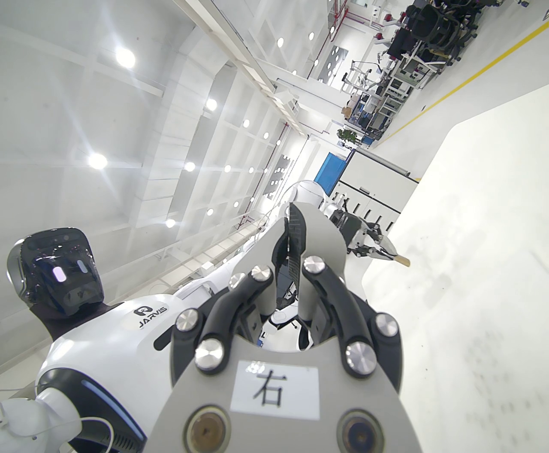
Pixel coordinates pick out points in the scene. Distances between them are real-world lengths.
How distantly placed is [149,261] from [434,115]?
6343 mm

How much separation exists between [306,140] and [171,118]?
4187 mm

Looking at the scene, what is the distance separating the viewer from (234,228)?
7.416 metres

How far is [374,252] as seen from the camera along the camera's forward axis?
46.5 centimetres

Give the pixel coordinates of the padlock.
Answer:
(401,259)

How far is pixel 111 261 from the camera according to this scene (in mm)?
3915

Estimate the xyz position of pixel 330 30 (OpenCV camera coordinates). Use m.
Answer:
(1.484, -5.495, 5.955)

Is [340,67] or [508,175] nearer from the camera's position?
[508,175]

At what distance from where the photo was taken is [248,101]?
5130 mm

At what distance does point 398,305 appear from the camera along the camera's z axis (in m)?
0.465

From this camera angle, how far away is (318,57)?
6174 mm

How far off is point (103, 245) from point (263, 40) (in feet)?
17.302

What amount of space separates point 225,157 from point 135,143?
7.727 feet

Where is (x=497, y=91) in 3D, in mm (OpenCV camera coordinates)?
(2009, -1137, 1761)

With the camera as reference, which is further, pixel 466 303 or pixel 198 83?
pixel 198 83

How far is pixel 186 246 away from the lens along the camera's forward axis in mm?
5778

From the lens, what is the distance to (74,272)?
0.448m

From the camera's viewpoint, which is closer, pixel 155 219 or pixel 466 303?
pixel 466 303
